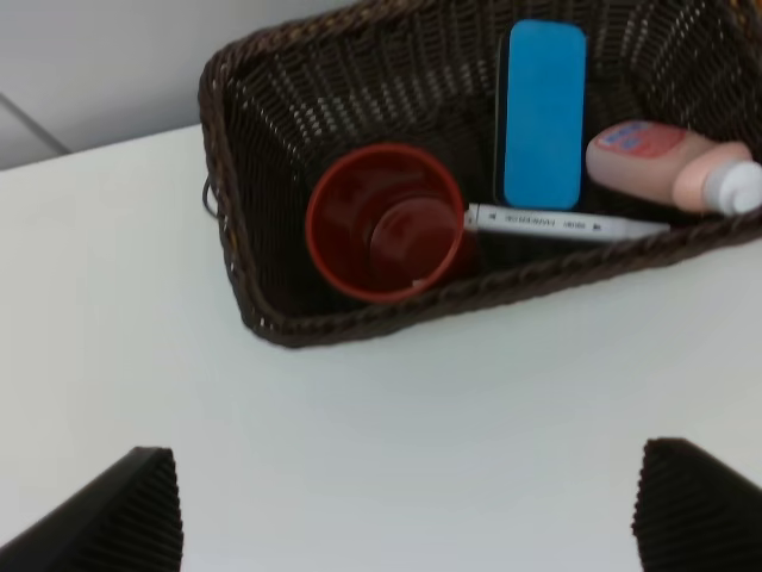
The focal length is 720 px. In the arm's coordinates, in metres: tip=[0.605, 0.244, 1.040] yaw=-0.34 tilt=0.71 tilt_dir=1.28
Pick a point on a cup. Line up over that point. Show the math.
Cup: pixel (383, 219)
Spot straight below the gripper: (414, 501)
Gap right in the picture ≈ -0.015 m
Gap up in the picture ≈ 0.165 m
Picture right, in the arm's axes = (cos(yaw), sin(yaw)) = (cos(-0.34), sin(-0.34)) = (0.943, -0.333)
Picture up, in the arm's axes = (-sin(yaw), cos(yaw)) = (0.333, 0.943)
Move = gap right · picture right + gap up · picture up = -0.015 · (0.943, -0.333) + 0.165 · (0.333, 0.943) = (0.041, 0.161) m
Goal = tip + move = (0.605, 0.244) + (0.041, 0.161) = (0.646, 0.405) m
Distance to move = √(0.041² + 0.161²) = 0.166 m
Lined up before the move (within 0.02 m)? 0.166 ≥ 0.02, so no
